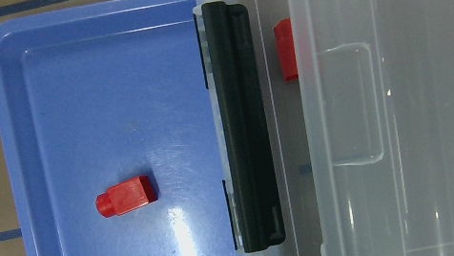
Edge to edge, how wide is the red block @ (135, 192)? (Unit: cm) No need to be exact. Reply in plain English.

Around 3 centimetres, I'd say.

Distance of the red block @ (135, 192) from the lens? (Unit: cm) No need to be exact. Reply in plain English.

Its depth is about 47 centimetres.

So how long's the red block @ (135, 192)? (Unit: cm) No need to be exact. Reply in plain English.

Roughly 6 centimetres at its longest.

